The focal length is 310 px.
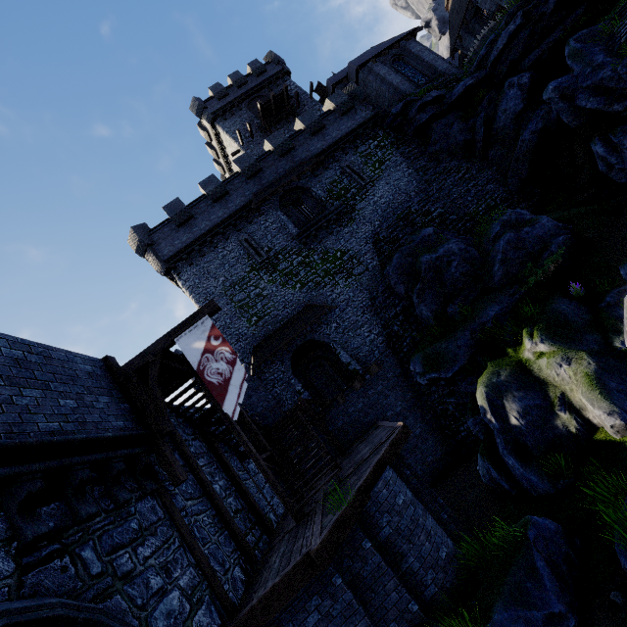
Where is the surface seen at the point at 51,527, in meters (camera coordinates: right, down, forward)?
(-4.02, 3.28, 4.81)

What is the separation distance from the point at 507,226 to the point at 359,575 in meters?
16.4

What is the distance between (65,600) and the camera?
13.6 ft

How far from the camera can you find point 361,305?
774 inches

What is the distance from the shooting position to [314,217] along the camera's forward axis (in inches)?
875

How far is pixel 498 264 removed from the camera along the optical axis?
14641mm

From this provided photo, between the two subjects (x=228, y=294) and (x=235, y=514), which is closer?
(x=235, y=514)

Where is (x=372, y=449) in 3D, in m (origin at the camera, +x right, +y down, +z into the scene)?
(2.08, 4.77, 11.02)

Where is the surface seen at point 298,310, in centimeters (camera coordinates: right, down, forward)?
(-96, -22, 1977)

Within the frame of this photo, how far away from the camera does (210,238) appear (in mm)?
21391

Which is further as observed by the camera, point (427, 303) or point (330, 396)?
point (330, 396)

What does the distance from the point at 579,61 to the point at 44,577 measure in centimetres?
2555

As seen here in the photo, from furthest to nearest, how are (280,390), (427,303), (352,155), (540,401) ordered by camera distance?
(352,155) > (280,390) > (427,303) > (540,401)

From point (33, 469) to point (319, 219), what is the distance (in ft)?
63.0

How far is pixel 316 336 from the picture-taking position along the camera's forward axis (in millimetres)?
19031

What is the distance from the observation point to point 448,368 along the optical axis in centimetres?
1330

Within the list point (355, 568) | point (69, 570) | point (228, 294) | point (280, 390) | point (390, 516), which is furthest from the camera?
point (228, 294)

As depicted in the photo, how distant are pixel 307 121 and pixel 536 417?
23.5 m

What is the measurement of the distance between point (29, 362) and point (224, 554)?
653cm

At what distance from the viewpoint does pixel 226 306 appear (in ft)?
65.9

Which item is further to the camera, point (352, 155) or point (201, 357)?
point (352, 155)

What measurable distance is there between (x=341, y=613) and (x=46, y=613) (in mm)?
5568

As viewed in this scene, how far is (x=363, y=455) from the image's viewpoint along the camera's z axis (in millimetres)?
11359
